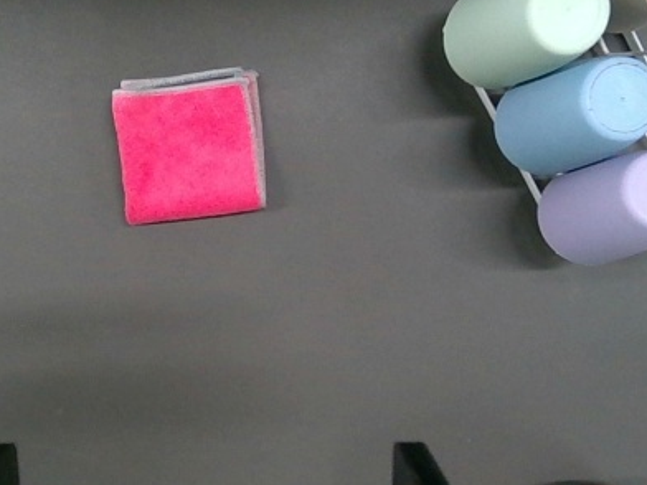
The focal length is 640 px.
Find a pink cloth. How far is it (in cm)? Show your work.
Location: (188, 129)
Endpoints: (182, 76), (199, 217)
Span in the image = √((199 − 182)² + (217 − 76)²) = 142 px
Real span ≈ 12.1 cm
Depth = focal length × real span ÷ span in the image = 640 × 12.1 ÷ 142 = 54.5 cm
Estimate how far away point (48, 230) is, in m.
0.58
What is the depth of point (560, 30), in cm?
38.9
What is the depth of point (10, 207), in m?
0.57
